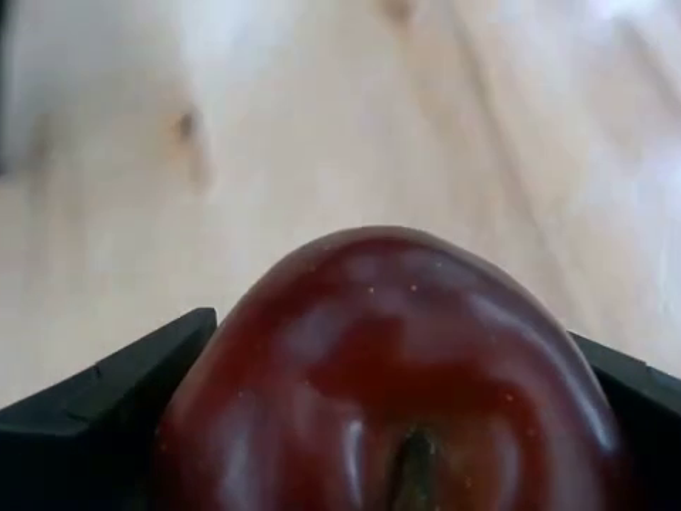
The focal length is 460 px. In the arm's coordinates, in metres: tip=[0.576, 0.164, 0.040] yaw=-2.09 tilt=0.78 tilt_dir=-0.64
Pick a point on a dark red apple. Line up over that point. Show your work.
Dark red apple: pixel (395, 371)
Where the gripper would land: (359, 329)
Error right in the picture ≈ -0.005 m (measured in the arm's xy plane; from this camera angle, the point appears right of the landing spot)
Error up in the picture ≈ -0.017 m
Picture right, in the arm's axes = (cos(yaw), sin(yaw)) = (cos(-2.09), sin(-2.09)) = (-0.496, -0.868)
Picture up, in the arm's axes = (-sin(yaw), cos(yaw)) = (0.868, -0.496)
Move = error right * picture right + error up * picture up = -0.005 * (-0.496, -0.868) + (-0.017) * (0.868, -0.496) = (-0.012, 0.013) m
Goal = tip + move = (0.576, 0.164) + (-0.012, 0.013) = (0.564, 0.177) m
Distance to move = sqrt((-0.012)^2 + 0.013^2) = 0.018 m
Lined up before the move (within 0.02 m)? 0.018 < 0.02, so yes
